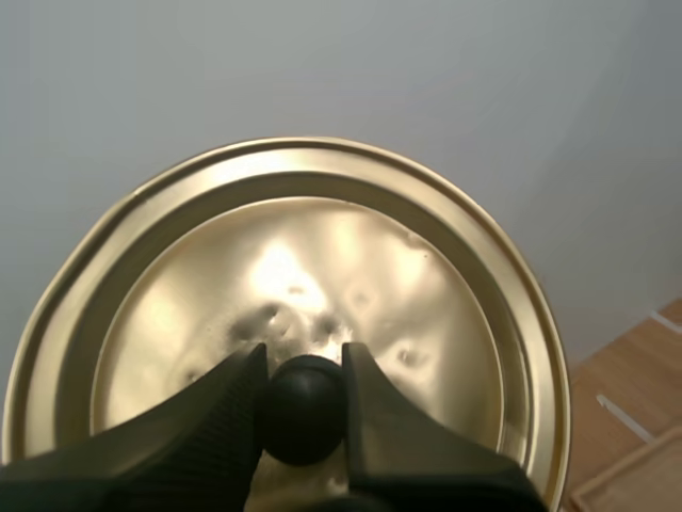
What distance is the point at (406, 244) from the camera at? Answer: ~149 mm
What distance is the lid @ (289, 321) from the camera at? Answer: ~142 mm
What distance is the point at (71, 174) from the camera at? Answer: ~314 mm
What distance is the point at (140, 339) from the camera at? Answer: ~140 mm
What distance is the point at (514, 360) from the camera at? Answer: ~138 mm
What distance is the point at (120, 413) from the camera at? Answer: ~135 mm
